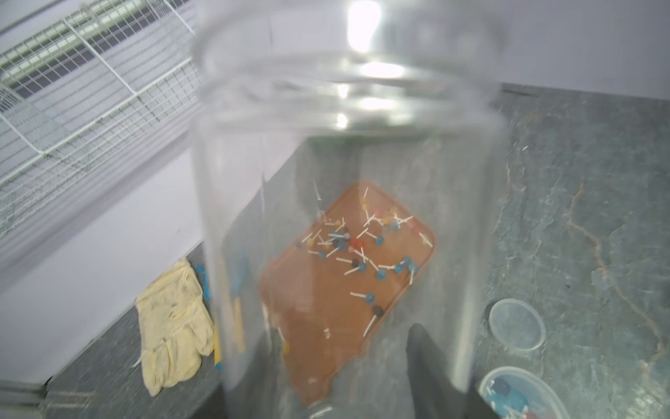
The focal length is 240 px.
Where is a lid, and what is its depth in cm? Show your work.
Pixel: (515, 320)
Opposite edges: (501, 342), (532, 308)
Size in pixels = sqrt((532 - 501)^2 + (342 - 308)^2) = 46 px
Physical size ≈ 5.8 cm
Distance from the camera = focal length * physical size / size in pixels = 240 * 5.8 / 46 = 30.3 cm
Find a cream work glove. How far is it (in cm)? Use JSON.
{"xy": [175, 320], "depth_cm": 45.0}
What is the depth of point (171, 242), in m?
0.56
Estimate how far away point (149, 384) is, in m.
0.39
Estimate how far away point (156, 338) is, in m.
0.44
